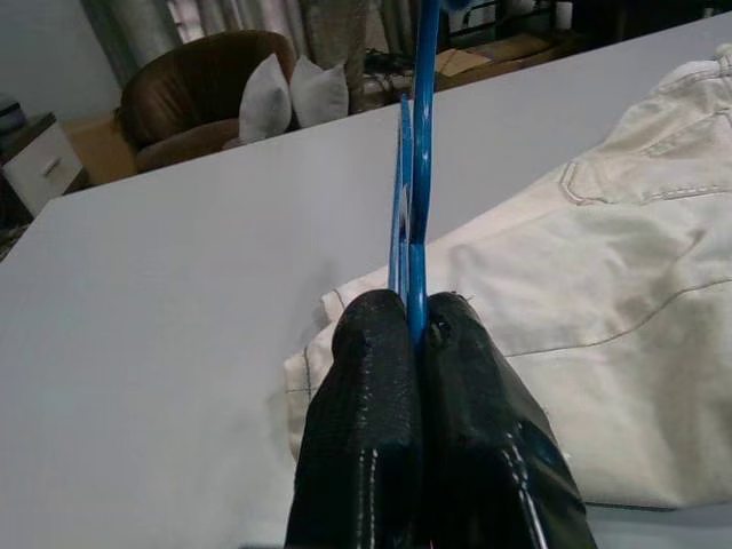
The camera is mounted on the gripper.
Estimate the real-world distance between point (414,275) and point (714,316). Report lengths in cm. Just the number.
18.9

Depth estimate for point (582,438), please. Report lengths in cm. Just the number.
21.4

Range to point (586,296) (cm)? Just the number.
26.1

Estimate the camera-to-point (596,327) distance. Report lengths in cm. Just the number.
24.5

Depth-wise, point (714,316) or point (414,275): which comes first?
point (414,275)

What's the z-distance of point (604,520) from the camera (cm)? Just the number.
21.0

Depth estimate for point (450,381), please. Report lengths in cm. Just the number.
6.8

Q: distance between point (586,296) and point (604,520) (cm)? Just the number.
11.3

